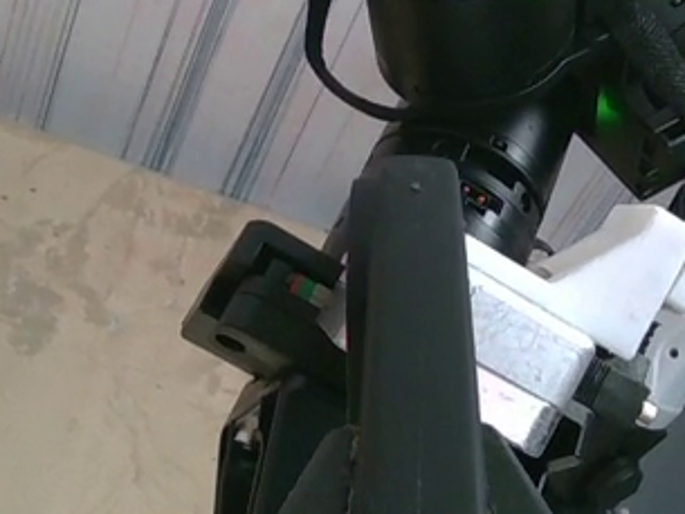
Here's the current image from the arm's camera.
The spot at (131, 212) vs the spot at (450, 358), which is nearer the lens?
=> spot at (450, 358)
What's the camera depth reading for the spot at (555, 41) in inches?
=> 8.7
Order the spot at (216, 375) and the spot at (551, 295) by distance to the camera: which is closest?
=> spot at (551, 295)
